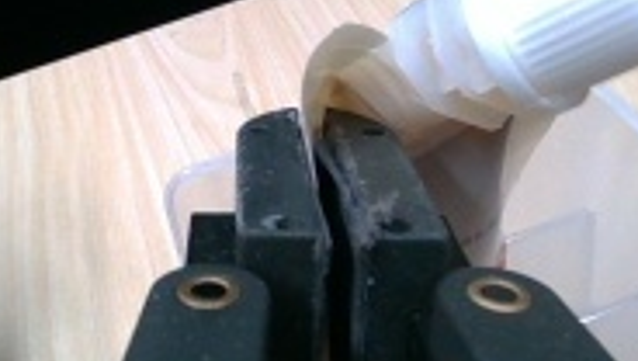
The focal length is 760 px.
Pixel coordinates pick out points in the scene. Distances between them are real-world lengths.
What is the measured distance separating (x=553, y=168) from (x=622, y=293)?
4.0 cm

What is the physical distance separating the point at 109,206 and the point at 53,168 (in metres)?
0.044

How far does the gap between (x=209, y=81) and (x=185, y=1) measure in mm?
650

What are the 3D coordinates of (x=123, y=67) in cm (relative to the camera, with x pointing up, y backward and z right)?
(6.3, -40.6, -10.9)

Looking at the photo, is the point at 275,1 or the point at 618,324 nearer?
the point at 618,324

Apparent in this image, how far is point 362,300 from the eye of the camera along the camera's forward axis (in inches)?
3.04

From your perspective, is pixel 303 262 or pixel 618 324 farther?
pixel 618 324

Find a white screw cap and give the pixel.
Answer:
[584,1]

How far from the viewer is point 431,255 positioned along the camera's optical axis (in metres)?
0.076

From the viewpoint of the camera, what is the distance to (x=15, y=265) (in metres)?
0.320

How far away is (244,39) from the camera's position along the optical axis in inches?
16.11

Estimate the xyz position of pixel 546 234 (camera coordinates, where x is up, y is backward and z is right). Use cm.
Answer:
(-1.5, -22.5, 6.4)

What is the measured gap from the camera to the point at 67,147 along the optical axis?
36.7 centimetres

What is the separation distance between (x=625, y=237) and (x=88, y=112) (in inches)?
10.51

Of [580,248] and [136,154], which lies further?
[136,154]

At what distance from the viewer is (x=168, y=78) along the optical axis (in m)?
0.394

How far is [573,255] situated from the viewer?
229 millimetres

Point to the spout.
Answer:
(438, 43)

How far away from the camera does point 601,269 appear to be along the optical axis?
23.1 cm
